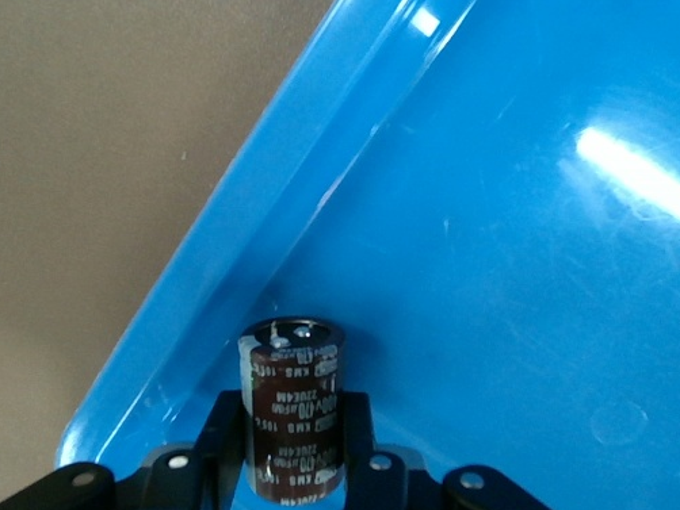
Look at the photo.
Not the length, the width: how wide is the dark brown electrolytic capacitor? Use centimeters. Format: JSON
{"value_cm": 2.5}

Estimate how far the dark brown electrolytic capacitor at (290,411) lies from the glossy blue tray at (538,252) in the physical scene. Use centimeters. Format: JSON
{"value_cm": 8.1}

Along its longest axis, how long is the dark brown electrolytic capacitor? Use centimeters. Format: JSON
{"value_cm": 5.1}

